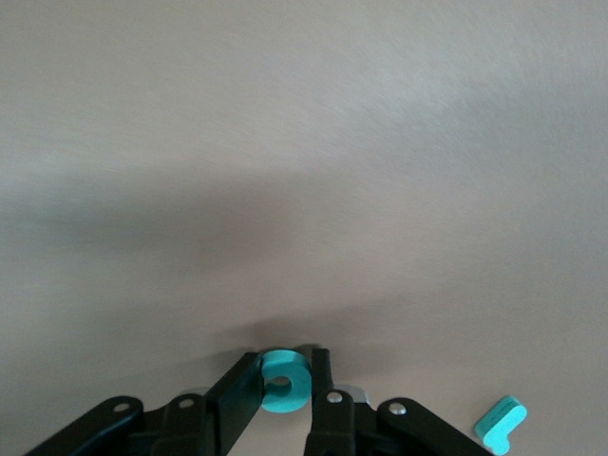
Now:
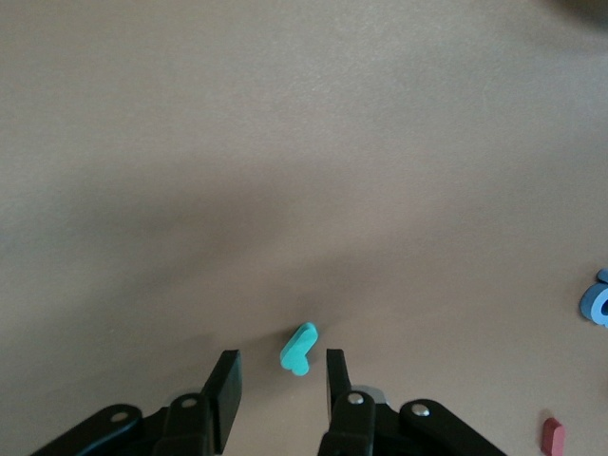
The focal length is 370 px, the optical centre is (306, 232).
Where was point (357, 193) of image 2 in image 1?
[587, 267]
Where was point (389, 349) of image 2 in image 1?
[582, 438]
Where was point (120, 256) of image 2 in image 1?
[336, 308]
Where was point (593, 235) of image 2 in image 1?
out of view
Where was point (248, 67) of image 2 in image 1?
[510, 126]
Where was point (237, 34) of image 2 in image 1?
[508, 91]
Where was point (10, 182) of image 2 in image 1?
[247, 218]
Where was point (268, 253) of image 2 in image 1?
[484, 320]
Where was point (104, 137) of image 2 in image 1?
[352, 181]
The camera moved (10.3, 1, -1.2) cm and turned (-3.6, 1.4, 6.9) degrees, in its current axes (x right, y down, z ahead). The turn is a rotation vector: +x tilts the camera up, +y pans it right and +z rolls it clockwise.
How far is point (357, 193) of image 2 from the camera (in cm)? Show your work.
In image 1: (587, 267)
Lens distortion: small
Corrected for the turn = (587, 267) rotated by (3.6, -1.4, -6.9) degrees = (573, 211)
Disparity in x = 573 - 357 = 216 px
Pixels from centre = 573 - 306 = 267 px
Depth = (focal length × move right - pixels from centre × move ahead) / disparity = (370 × 10.3 - 267 × (-1.2)) / 216 = (3811 - (-320.4)) / 216 = 4131.4 / 216 = 19.1 cm
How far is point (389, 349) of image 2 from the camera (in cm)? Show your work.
In image 1: (582, 438)
Lens distortion: small
Corrected for the turn = (582, 438) rotated by (3.6, -1.4, -6.9) degrees = (581, 373)
Disparity in x = 581 - 389 = 192 px
Pixels from centre = 581 - 306 = 275 px
Depth = (focal length × move right - pixels from centre × move ahead) / disparity = (370 × 10.3 - 275 × (-1.2)) / 192 = (3811 - (-330)) / 192 = 4141 / 192 = 21.6 cm
